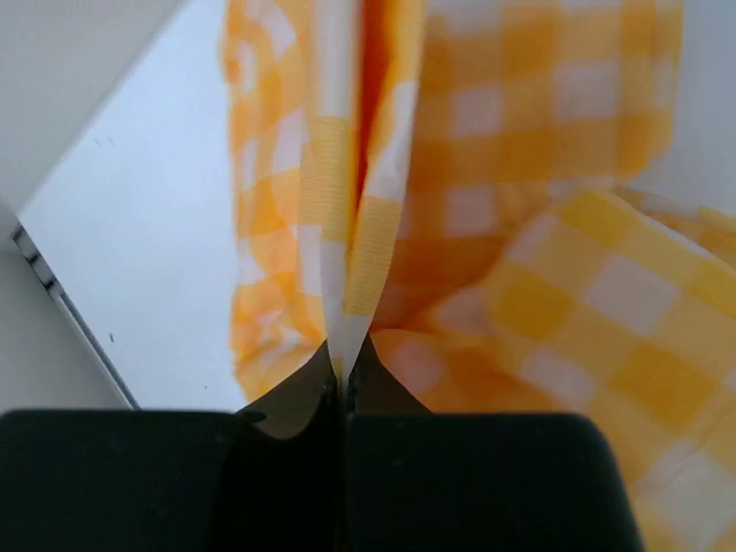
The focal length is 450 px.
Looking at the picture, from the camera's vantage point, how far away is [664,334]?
0.521 feet

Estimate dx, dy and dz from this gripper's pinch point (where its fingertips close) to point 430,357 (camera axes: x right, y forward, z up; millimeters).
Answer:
(32, 38, -15)

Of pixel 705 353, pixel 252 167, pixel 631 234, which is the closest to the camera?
pixel 705 353

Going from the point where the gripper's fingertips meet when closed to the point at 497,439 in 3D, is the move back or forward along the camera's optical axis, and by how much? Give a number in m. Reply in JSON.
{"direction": "back", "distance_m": 0.117}

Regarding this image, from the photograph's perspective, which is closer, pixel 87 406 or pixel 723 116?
pixel 723 116

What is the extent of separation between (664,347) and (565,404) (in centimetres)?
3.9

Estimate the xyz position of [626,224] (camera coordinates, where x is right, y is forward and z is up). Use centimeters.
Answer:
(10.0, 17.4, 2.2)

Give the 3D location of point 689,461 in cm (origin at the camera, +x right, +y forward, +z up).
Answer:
(10.1, 14.1, -5.7)

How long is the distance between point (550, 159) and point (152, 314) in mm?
329

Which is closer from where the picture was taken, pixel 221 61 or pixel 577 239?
pixel 577 239

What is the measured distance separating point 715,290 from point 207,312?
322 millimetres

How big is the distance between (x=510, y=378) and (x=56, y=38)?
0.308 metres

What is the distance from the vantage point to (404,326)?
0.207 metres

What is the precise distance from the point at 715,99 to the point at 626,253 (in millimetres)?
103

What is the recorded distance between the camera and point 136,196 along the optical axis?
13.87 inches

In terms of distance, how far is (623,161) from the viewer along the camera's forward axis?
20.6cm

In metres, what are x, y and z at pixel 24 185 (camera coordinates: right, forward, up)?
(-0.284, 0.370, 0.078)

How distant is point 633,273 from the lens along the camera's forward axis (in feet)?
0.554

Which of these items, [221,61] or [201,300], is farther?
[201,300]

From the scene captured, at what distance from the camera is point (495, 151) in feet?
0.670

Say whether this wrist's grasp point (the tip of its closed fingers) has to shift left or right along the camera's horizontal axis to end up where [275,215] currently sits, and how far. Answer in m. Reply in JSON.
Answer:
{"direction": "left", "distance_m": 0.045}

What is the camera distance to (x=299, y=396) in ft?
0.285

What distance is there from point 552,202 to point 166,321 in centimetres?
31.4

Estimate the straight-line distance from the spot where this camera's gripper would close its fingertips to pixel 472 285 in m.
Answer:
0.076

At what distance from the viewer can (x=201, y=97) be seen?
309mm

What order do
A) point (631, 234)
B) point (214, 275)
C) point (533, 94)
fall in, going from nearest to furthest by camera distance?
point (631, 234)
point (533, 94)
point (214, 275)

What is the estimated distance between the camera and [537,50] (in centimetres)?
19.8
